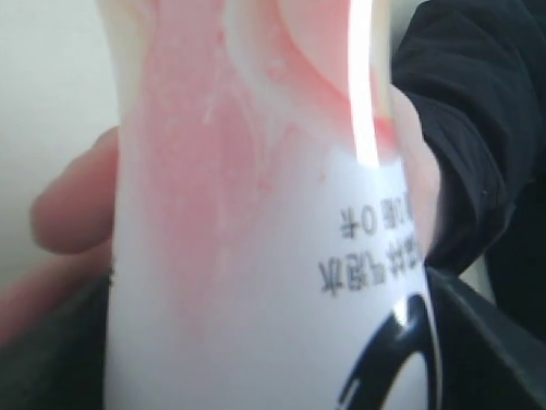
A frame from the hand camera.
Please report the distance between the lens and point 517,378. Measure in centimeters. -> ~7.6 cm
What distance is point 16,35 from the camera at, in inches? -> ~8.2 in
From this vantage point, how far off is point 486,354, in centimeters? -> ~8.2 cm
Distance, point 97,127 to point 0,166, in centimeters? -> ~4.4 cm
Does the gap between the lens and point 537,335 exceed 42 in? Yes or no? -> no
